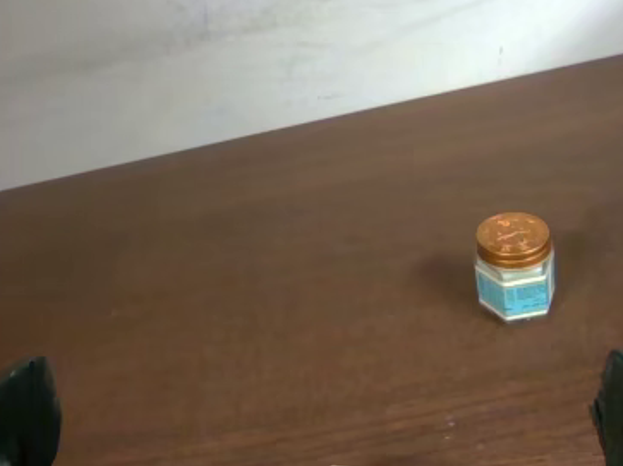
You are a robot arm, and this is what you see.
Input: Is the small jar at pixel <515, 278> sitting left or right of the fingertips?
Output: Right
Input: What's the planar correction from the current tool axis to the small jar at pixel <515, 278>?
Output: Right: 9.9 centimetres, down: 10.4 centimetres
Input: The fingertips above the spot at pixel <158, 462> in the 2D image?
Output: Yes
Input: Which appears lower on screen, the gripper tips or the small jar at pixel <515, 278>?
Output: The gripper tips
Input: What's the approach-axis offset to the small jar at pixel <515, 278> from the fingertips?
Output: 17.7 centimetres
